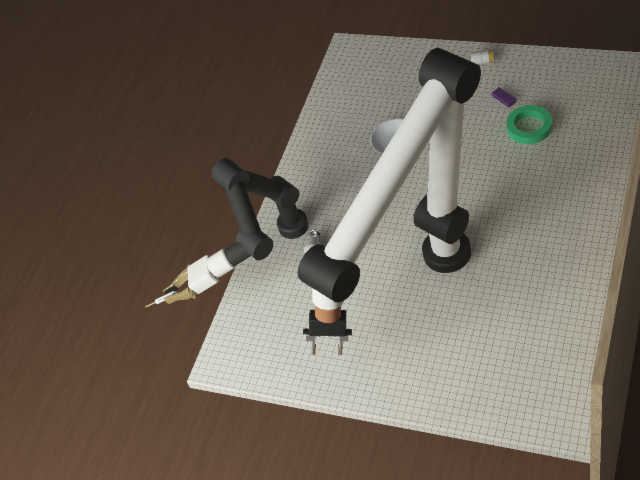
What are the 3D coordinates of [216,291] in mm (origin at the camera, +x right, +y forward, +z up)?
(-341, 3490, -170)

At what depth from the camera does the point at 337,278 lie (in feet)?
6.782

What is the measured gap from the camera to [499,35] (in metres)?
3.973

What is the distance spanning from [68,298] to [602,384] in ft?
7.179

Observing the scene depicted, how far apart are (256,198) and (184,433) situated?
915 mm

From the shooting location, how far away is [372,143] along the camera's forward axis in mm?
2736

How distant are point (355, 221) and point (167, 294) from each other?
1.853ft

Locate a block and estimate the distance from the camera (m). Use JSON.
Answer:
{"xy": [504, 97], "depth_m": 2.756}

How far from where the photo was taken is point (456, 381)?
7.515 feet

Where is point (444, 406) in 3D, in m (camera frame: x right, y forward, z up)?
(0.266, 2.259, -0.355)

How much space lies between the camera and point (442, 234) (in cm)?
235.4

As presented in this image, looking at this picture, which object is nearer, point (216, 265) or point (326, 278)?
point (326, 278)

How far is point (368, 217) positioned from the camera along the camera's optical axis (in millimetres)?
2100

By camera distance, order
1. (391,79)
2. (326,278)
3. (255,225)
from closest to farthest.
(326,278), (255,225), (391,79)

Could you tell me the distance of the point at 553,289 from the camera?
2.386 metres

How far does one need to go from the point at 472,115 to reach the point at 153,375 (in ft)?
4.330

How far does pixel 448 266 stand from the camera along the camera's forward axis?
8.020 feet

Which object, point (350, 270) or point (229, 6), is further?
point (229, 6)
